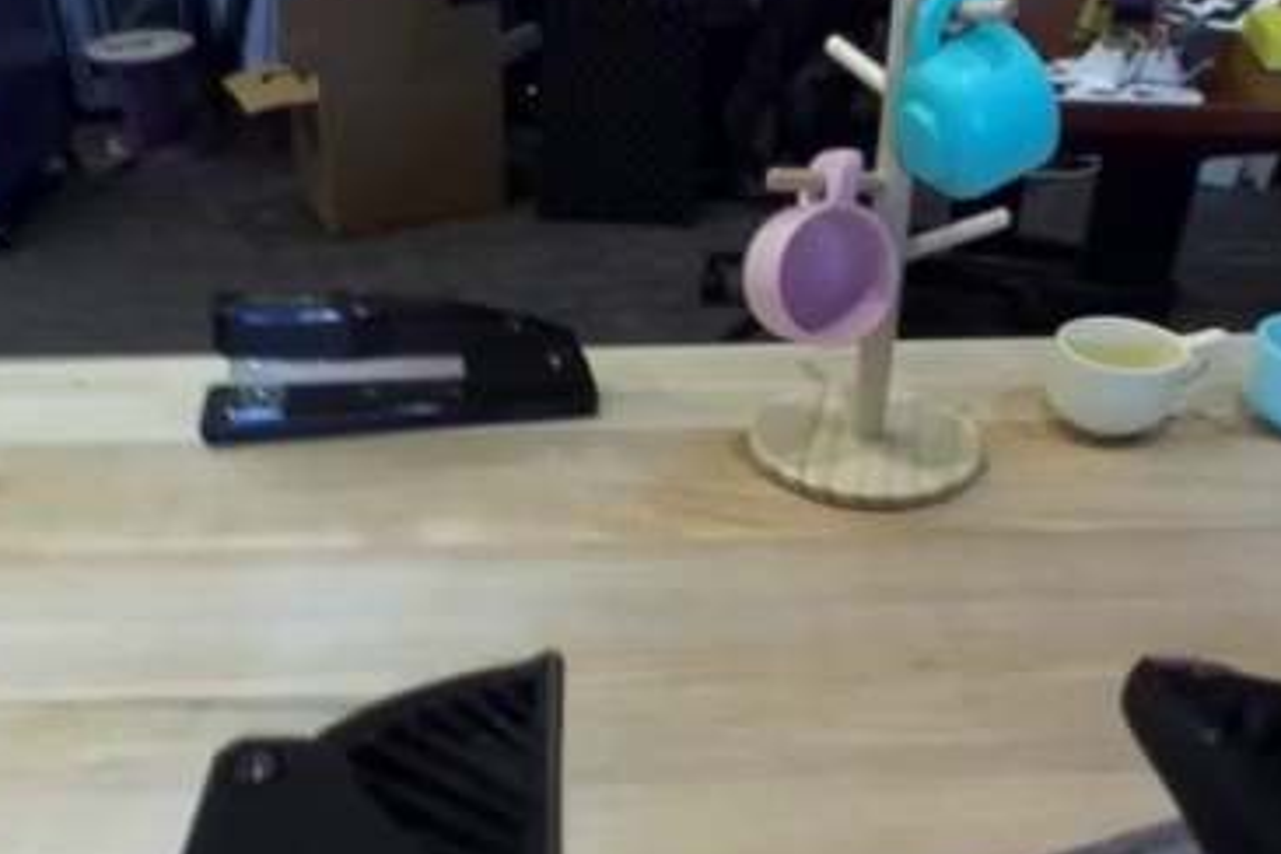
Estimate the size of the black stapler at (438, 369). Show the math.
True size: about 16.5 cm
Endpoints: (232, 369), (589, 369)
Size in pixels = 589 - 232 = 357 px
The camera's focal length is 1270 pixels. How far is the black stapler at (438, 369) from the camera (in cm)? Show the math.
Distance from the camera = focal length * true size / size in pixels = 1270 * 16.5 / 357 = 58.7 cm
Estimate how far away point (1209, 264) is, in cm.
280.2
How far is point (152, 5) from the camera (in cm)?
403.3
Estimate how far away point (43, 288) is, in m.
2.917
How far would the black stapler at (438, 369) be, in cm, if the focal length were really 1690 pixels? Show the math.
Distance from the camera = focal length * true size / size in pixels = 1690 * 16.5 / 357 = 78.1 cm
